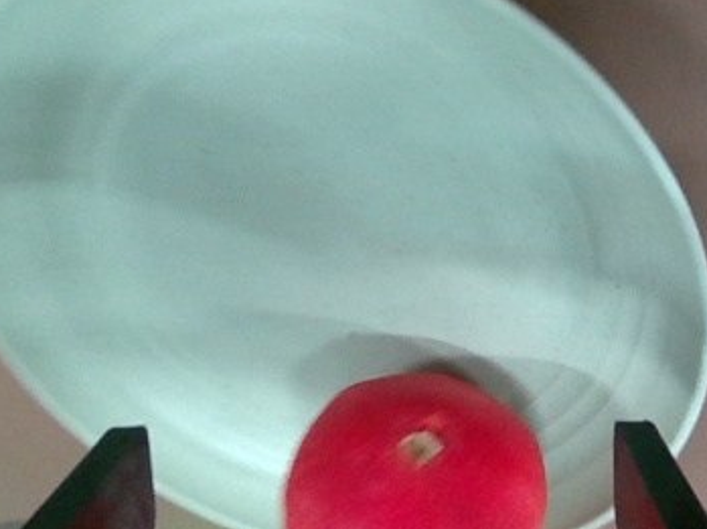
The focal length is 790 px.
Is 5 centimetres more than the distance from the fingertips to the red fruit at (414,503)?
Yes
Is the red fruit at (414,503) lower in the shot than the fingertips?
Yes
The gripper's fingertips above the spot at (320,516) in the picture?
Yes
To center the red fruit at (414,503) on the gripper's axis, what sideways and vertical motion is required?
Right: 0.6 centimetres and down: 2.7 centimetres
